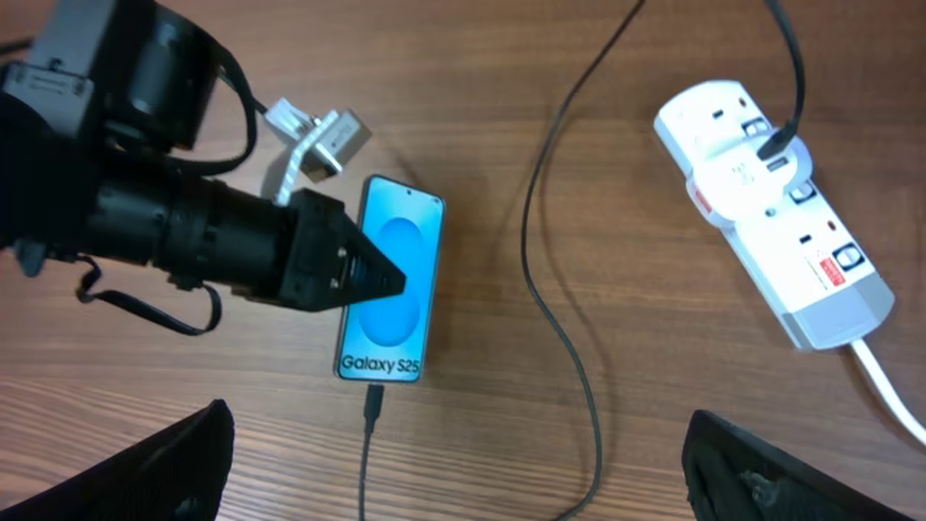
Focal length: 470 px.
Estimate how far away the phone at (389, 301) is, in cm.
34.2
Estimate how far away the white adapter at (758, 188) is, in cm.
32.3
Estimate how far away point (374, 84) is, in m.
0.445
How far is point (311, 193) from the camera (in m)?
0.262
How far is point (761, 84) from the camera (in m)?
0.367
